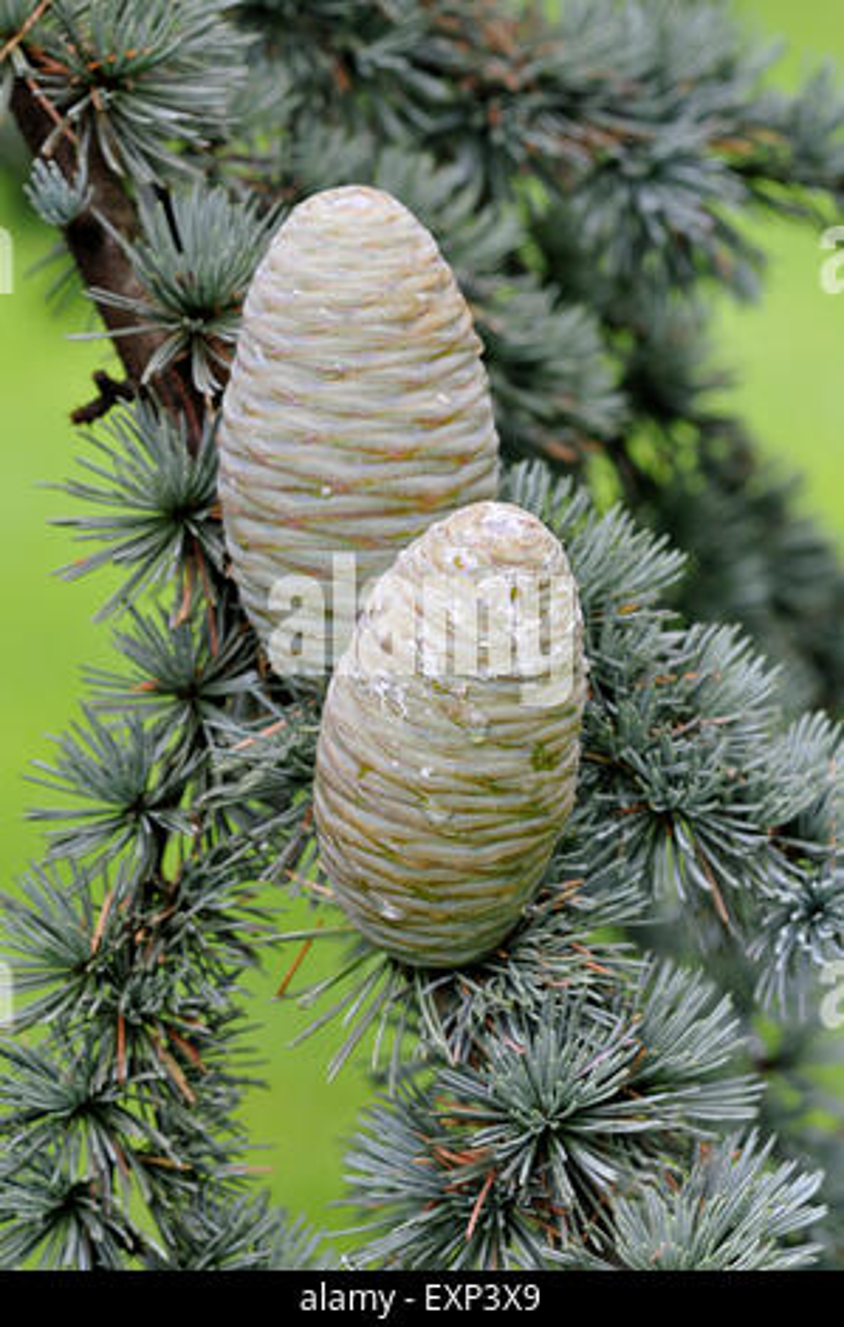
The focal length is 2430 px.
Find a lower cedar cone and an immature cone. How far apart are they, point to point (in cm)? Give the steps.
Lower cedar cone: at (455, 735), depth ≈ 38.5 cm
Immature cone: at (345, 407), depth ≈ 40.5 cm
Difference in the image plane ≈ 5.7 cm
Depth difference = 40.5 − 38.5 = 2.0 cm
Straight-line distance = √(difference in the image plane² + depth difference²) = √(5.7² + 2.0²) = 6.0 cm
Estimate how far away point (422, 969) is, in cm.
42.3
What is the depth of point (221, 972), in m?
0.442
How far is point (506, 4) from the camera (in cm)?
58.1
